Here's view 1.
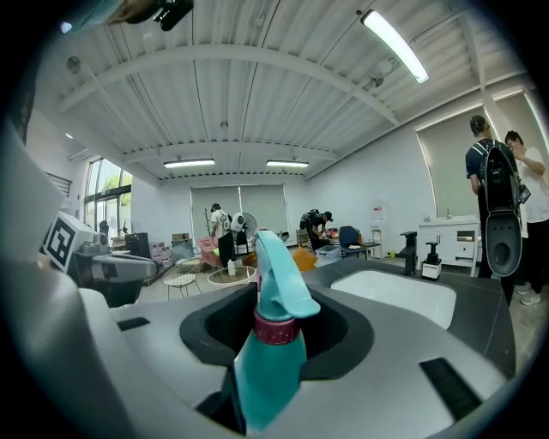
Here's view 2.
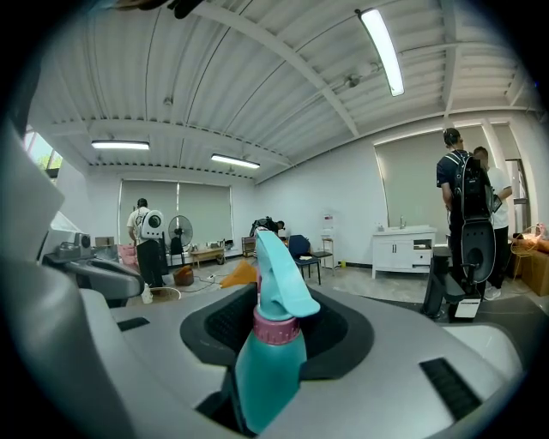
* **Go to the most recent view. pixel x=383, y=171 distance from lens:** 207 cm
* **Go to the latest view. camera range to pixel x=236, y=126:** 208 cm
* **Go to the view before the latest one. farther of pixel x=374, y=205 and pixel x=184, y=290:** pixel x=374, y=205
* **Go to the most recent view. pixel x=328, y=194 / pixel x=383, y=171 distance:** 131 cm
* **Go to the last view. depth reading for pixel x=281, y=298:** 7 cm
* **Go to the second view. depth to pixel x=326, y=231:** 279 cm
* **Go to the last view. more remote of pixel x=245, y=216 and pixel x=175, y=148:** pixel x=245, y=216
